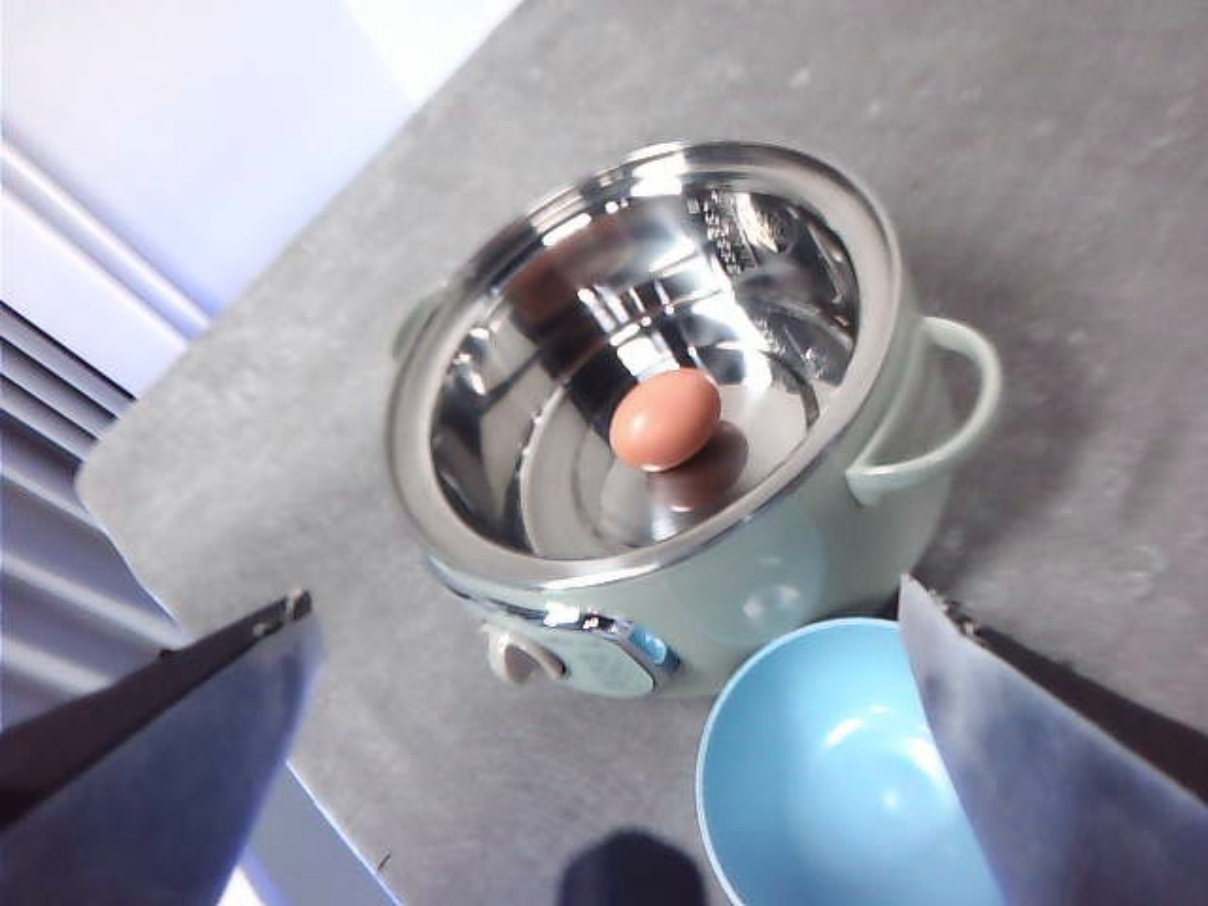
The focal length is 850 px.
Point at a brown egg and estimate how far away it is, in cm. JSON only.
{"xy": [665, 419], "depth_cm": 38.8}
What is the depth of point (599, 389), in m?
0.46
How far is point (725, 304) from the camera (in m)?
0.43
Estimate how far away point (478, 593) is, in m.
0.34
